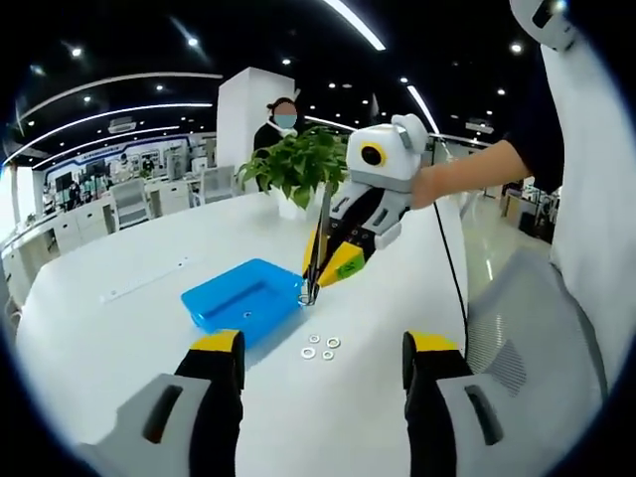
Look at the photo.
Which is closer to where the photo was taken from, pixel [251, 207] or pixel [273, 196]?
a: pixel [251, 207]
b: pixel [273, 196]
a

Find how much deeper pixel [488, 132] is than pixel [372, 121] in this image.
a: 206.6 cm
b: 99.4 cm
a

Quick one: how much further out is pixel [247, 176] than pixel [386, 328]?
a: 10.0 cm
b: 19.0 cm
c: 36.1 cm
d: 5.2 cm
c

